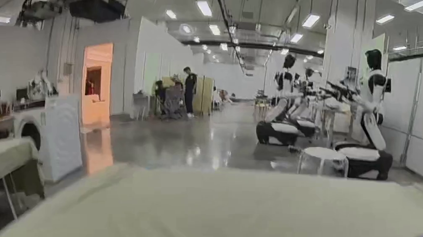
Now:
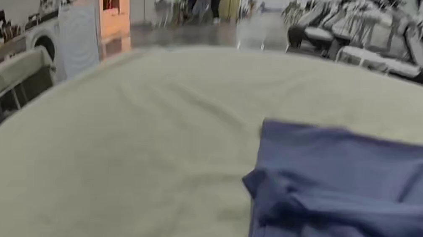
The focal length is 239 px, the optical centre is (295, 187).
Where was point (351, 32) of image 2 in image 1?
[315, 121]
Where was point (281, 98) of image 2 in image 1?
[246, 233]
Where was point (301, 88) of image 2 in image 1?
[263, 218]
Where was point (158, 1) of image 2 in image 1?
[136, 94]
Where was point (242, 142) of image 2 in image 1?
out of view
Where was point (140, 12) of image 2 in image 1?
[119, 103]
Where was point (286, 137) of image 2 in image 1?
out of view
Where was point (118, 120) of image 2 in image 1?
out of view
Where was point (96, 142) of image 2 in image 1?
out of view
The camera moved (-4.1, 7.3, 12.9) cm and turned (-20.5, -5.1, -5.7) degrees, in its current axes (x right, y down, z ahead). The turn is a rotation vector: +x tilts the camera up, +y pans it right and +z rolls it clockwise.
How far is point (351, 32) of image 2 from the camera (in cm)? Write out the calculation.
Same point in image 1: (315, 121)
Lens distortion: too large to triangulate
Depth ≈ 425.1 cm
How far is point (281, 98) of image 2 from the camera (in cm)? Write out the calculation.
Same point in image 1: (246, 233)
Lens distortion: too large to triangulate
Depth ≈ 45.6 cm
